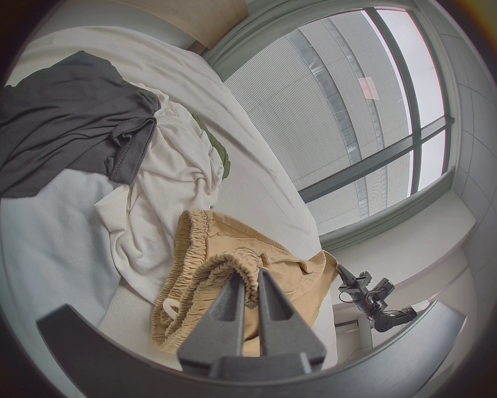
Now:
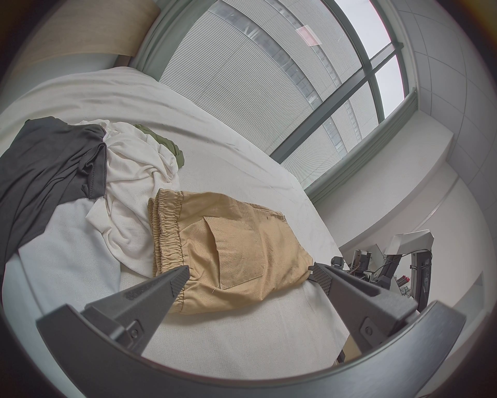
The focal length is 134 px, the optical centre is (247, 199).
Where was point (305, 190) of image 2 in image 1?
[319, 237]
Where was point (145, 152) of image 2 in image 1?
[197, 151]
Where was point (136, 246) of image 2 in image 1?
[148, 262]
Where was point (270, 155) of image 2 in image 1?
[299, 192]
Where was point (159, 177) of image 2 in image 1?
[203, 186]
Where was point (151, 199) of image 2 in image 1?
[187, 212]
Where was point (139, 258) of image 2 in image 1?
[147, 277]
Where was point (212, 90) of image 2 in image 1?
[269, 110]
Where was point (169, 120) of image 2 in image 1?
[225, 123]
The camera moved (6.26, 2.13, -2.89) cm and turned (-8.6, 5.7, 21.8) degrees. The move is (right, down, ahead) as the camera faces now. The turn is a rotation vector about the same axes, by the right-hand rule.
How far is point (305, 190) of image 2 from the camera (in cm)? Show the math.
Match in image 1: (319, 237)
Lens distortion: too large to triangulate
Depth by eye ≈ 180.3 cm
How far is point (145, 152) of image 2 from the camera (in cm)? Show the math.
Match in image 1: (197, 151)
Lens distortion: too large to triangulate
Depth by eye ≈ 19.4 cm
